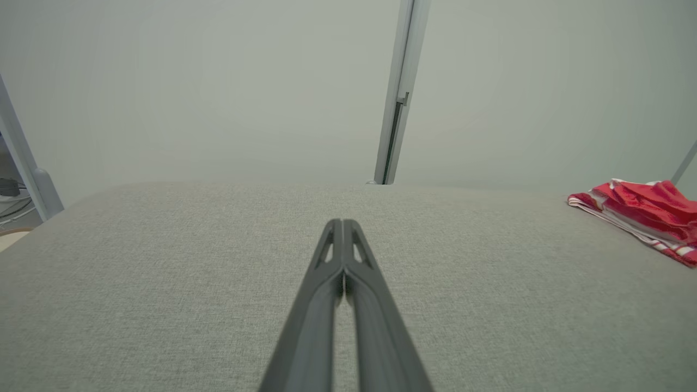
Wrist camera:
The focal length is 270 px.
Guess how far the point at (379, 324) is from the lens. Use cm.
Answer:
6.1cm
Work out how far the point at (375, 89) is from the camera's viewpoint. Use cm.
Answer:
70.1cm
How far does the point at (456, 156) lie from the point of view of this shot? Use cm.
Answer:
80.8cm
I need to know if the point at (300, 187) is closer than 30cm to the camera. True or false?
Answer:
False
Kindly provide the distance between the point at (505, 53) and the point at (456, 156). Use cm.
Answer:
29.0cm
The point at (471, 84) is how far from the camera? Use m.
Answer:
0.708m
